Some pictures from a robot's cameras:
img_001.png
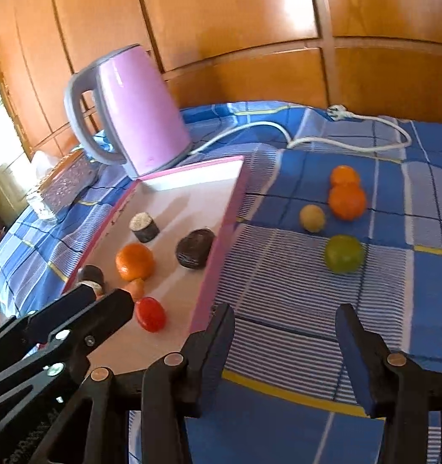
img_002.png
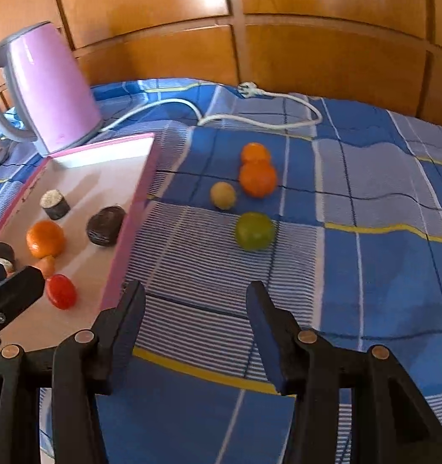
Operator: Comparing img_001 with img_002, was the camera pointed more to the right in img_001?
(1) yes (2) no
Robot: (2)
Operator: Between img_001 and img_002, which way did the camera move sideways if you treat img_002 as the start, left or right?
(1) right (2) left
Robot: (2)
